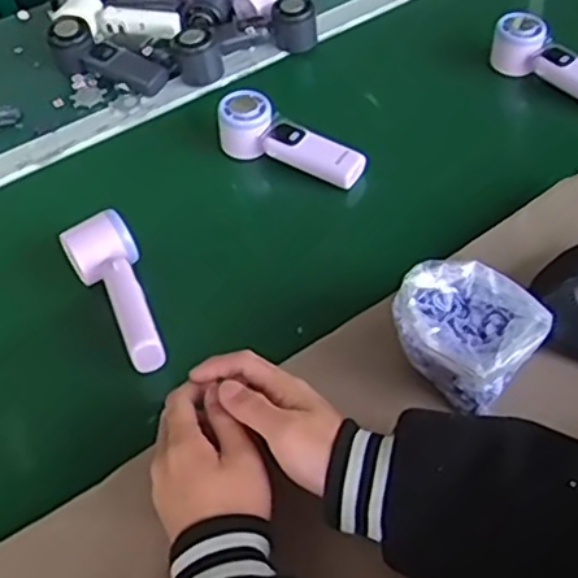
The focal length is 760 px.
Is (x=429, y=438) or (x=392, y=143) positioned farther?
(x=392, y=143)

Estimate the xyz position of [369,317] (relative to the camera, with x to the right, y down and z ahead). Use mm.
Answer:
(67, 23, 642)

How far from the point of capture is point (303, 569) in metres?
0.506

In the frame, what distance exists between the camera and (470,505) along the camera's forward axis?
19.48 inches

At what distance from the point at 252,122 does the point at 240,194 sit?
0.292 ft

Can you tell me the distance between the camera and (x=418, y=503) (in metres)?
0.507

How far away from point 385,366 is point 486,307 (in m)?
0.094

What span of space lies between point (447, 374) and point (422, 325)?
45 millimetres

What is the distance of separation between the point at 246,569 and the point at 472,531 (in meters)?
0.143

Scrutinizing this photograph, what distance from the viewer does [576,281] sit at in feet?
1.991

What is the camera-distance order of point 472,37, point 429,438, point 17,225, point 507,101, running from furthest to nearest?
point 472,37 > point 507,101 > point 17,225 > point 429,438

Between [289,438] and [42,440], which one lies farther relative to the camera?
[42,440]

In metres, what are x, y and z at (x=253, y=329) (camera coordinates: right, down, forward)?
(-0.041, 0.046, 0.900)

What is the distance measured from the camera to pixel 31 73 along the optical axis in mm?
947

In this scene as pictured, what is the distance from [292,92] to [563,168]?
0.364m

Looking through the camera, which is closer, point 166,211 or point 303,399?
point 303,399

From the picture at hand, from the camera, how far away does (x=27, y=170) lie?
83.7 centimetres

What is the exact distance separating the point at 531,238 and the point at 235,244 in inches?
13.34

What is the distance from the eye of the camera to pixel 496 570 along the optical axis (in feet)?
1.624

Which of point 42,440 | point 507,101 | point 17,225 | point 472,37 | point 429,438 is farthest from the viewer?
point 472,37

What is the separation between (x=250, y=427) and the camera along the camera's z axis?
1.709 ft

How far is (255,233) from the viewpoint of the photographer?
34.39 inches

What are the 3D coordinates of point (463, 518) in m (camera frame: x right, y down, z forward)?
(0.110, 0.144, 0.498)
